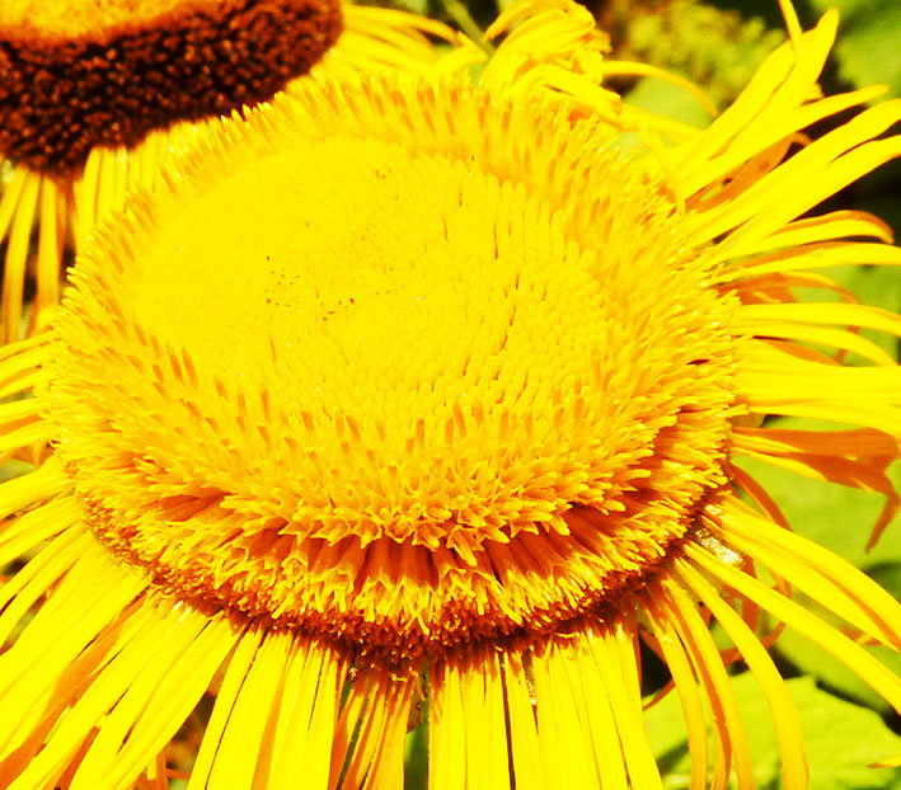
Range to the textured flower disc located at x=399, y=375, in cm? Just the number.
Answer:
10.0
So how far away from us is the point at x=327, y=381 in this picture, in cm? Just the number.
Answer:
10.0
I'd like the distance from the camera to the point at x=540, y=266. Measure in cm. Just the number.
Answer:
10.4
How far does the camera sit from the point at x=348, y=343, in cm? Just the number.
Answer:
10.2
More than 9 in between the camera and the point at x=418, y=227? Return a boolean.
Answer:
false
